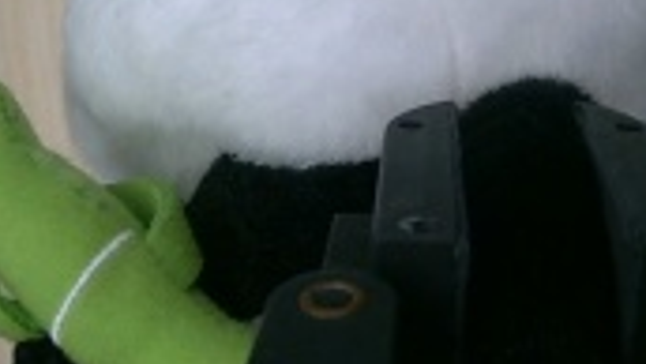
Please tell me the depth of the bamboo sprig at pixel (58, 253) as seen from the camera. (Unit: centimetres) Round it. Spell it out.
Ten centimetres

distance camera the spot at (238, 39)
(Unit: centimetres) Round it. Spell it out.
Twelve centimetres

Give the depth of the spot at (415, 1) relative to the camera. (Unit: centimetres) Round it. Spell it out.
Eleven centimetres

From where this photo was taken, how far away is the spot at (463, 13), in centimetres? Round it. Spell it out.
Eleven centimetres

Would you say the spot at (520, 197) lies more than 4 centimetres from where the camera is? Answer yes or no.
Yes

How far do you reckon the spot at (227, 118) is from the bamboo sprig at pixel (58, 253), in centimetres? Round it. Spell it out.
Three centimetres

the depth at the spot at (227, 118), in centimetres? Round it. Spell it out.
Twelve centimetres

